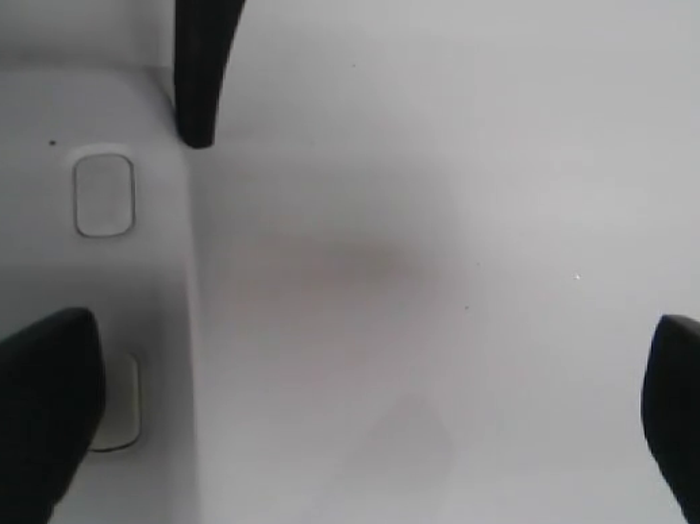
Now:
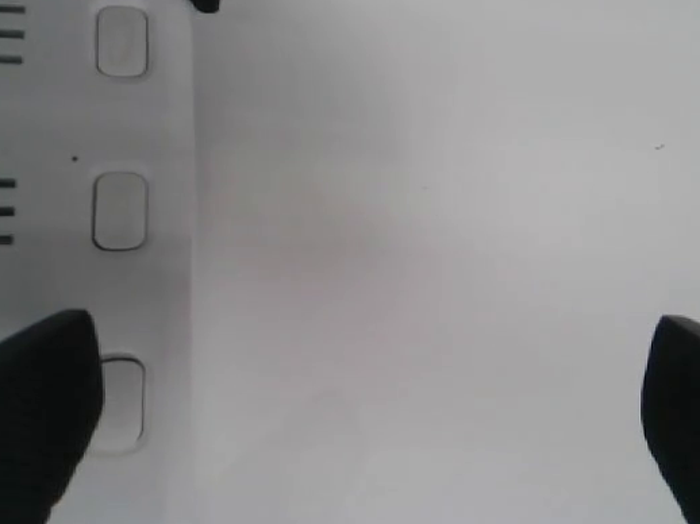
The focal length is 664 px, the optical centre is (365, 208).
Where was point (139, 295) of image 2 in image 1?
[133, 504]
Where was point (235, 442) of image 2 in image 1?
out of view
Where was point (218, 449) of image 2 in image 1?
out of view
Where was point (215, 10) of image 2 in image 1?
[210, 144]
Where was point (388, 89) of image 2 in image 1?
[411, 201]
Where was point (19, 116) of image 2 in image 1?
out of view
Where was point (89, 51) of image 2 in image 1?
[67, 212]
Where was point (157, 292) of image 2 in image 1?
[154, 498]
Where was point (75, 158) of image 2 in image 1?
hidden
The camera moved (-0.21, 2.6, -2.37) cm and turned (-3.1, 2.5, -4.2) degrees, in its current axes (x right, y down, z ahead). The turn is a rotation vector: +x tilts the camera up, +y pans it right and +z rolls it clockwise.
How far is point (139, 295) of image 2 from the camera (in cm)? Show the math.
Match in image 1: (133, 504)
Lens distortion: small
With the camera's turn undone = (133, 504) rotated by (3.1, -2.5, 4.2) degrees = (86, 448)
Parallax in y = 448 − 295 = 153 px
Pixels from centre = 448 − 208 = 240 px
Depth = (focal length × move down − pixels from centre × move ahead) ÷ parallax = (664 × 2.6 − 240 × (-2.37)) ÷ 153 = (1726.4 − (-568.8)) ÷ 153 = 2295.2 ÷ 153 = 15.0 cm
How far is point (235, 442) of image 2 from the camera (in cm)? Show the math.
Match in image 1: out of view, so can't triangulate
Estimated depth ≈ 17.7 cm
